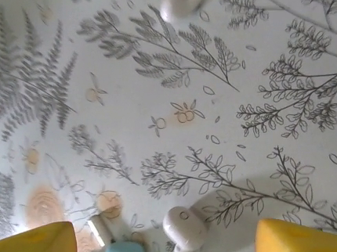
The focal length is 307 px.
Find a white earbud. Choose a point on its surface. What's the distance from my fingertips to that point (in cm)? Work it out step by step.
Where the fingertips would meet: pixel (166, 235), depth ≈ 9.3 cm
White earbud: pixel (185, 232), depth ≈ 13.8 cm
Forward = object depth − fingertip depth = 13.8 − 9.3 = 4.5 cm
Right of the fingertips ≈ 0.9 cm
Down from the fingertips ≈ 1.6 cm
Total distance = √(forward² + right² + down²) = √(4.5² + 0.9² + 1.6²) = 4.9 cm
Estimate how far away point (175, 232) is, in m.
0.14
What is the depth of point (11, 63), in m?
0.23
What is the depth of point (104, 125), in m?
0.18
